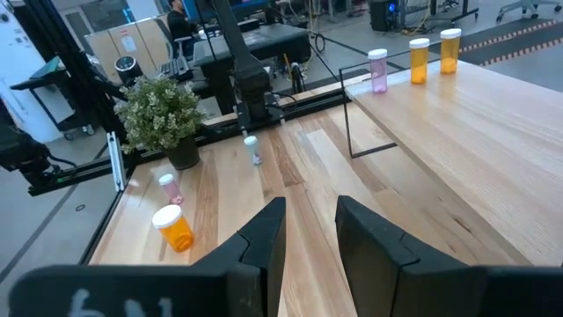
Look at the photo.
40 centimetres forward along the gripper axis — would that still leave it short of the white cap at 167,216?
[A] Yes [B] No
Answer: B
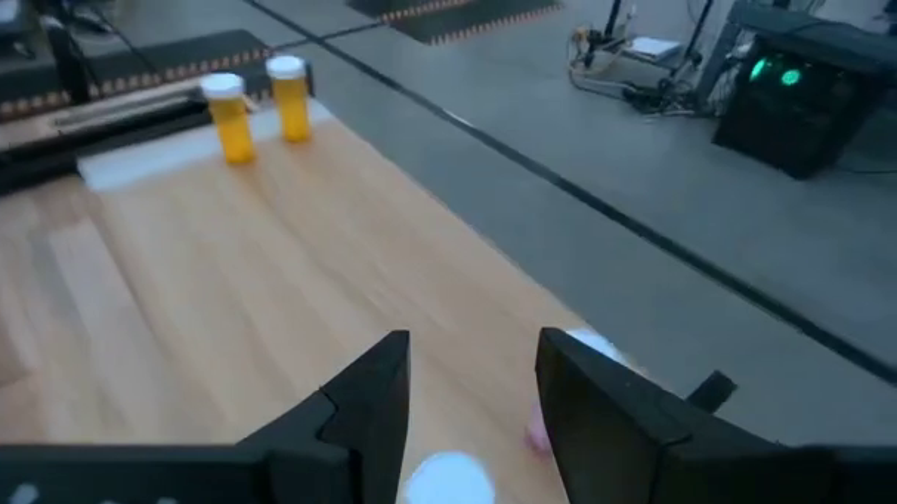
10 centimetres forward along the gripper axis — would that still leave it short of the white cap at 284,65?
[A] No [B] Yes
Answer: B
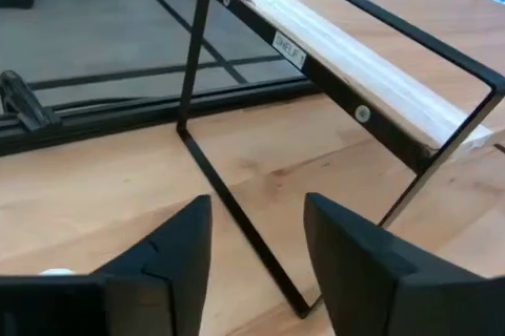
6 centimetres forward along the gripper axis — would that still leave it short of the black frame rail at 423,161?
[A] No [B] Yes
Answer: A
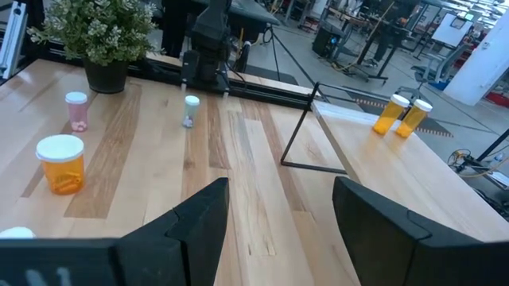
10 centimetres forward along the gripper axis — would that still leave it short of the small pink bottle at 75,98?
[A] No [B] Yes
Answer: B
